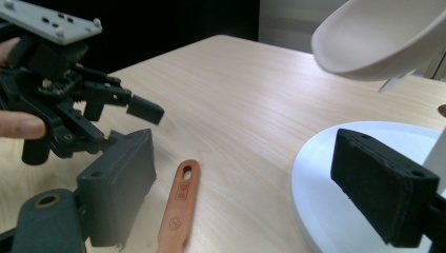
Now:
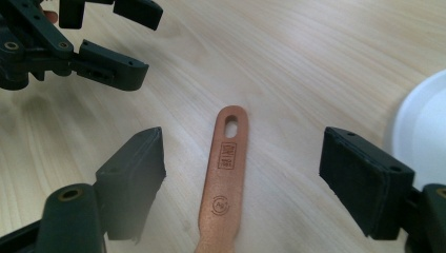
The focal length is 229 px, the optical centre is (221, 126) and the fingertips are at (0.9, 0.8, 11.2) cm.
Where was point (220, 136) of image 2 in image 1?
[178, 179]
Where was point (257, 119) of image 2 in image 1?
[207, 168]
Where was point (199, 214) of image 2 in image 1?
[159, 231]
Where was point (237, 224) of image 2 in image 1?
[185, 235]
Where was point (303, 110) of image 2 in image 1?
[239, 160]
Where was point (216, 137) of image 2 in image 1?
[175, 180]
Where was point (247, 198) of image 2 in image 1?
[195, 220]
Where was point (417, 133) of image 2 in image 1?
[308, 170]
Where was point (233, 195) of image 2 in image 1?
[184, 216]
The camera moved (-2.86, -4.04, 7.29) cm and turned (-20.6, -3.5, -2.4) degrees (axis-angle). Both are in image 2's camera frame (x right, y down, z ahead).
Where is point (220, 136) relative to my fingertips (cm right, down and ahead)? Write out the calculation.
In image 1: (178, 179)
Lens distortion: small
Corrected for the turn = (178, 179) rotated by (20.6, 3.5, 2.4) degrees = (193, 94)
Shift in y = 94 - 136 = -42 px
Pixels from centre = 94 - 126 = -32 px
Depth = (focal length * move down - pixels from centre * move ahead) / shift = (229 * (-4.04) - (-32) * 7.29) / (-42) = (-925.16 - (-233.28)) / (-42) = -691.88 / (-42) = 16.5 cm
Right of the camera = (x - centre x) * depth / focal length = (220 - 221) * 16.5 / 229 = -0.1 cm
Down from the camera = (y - centre y) * depth / focal length = (136 - 126) * 16.5 / 229 = 0.7 cm
Offset = (right, down, depth) - fingertips = (-0.1, 0.7, 16.5) - (0.9, 0.8, 11.2) = (-1.0, -0.1, 5.3) cm
Is that point where the fingertips would close? no
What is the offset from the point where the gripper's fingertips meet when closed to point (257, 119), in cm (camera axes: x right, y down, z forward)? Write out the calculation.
In image 1: (207, 168)
Lens distortion: small
Corrected for the turn = (207, 168) rotated by (20.6, 3.5, 2.4) degrees = (221, 84)
Shift in x = 221 - 257 = -36 px
Pixels from centre = 221 - 221 = 0 px
Depth = (focal length * move right - pixels from centre * move ahead) / shift = (229 * (-2.86) - 0 * 7.29) / (-36) = (-654.94 - 0) / (-36) = -654.94 / (-36) = 18.2 cm
Right of the camera = (x - centre x) * depth / focal length = (257 - 221) * 18.2 / 229 = 2.9 cm
Down from the camera = (y - centre y) * depth / focal length = (119 - 126) * 18.2 / 229 = -0.6 cm
Offset = (right, down, depth) - fingertips = (2.9, -0.6, 18.2) - (0.9, 0.8, 11.2) = (2.0, -1.4, 7.0) cm
Is that point where the fingertips would close? no
